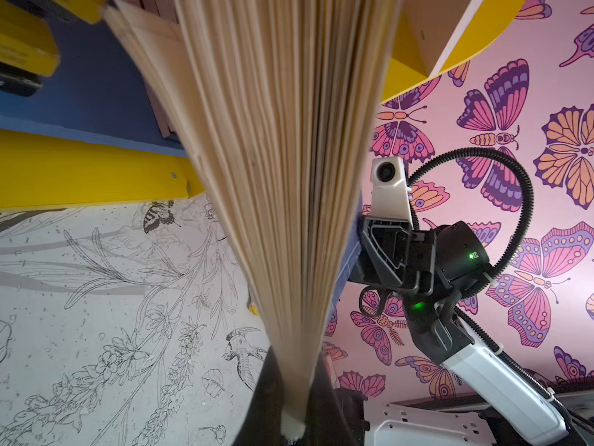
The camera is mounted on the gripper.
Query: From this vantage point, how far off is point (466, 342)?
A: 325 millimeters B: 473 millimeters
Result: A
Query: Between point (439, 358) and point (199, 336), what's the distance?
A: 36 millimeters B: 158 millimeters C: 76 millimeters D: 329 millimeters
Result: D
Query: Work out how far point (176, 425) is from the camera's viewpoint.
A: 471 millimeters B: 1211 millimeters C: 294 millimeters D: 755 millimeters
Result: C
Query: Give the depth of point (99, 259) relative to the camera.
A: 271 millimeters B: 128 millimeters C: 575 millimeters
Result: A
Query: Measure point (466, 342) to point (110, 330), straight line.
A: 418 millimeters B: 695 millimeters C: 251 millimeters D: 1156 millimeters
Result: A
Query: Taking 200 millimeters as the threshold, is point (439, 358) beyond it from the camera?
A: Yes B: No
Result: A
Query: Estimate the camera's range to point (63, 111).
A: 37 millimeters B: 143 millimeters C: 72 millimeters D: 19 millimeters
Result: B
